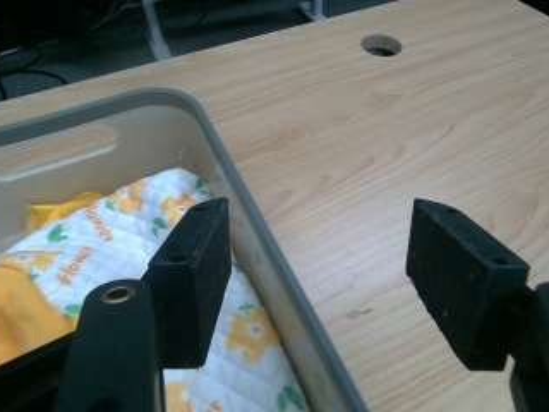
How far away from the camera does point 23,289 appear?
0.658ft

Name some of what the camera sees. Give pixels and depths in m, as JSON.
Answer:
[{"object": "cloth", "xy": [136, 258], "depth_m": 0.238}, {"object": "bin", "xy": [265, 232], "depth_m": 0.182}]

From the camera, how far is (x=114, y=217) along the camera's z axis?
24.5cm

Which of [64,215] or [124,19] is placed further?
[124,19]

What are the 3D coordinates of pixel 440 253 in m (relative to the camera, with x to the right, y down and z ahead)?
(0.038, 0.011, 0.085)

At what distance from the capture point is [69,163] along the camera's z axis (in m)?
0.257

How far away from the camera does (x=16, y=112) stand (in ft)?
1.214

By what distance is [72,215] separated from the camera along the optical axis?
0.808 feet

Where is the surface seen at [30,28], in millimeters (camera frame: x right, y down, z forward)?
(-1099, -799, 1694)

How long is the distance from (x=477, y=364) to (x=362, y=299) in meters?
0.182

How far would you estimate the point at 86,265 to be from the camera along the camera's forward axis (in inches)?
8.71

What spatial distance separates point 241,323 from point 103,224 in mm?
114

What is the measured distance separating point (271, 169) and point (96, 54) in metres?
1.648

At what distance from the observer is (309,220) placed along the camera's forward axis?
29.2cm

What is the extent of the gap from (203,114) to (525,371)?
20.8cm

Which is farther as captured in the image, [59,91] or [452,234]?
[59,91]

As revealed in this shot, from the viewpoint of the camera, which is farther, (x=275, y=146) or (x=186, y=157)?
(x=275, y=146)

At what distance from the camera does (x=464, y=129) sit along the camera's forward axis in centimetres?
35.5
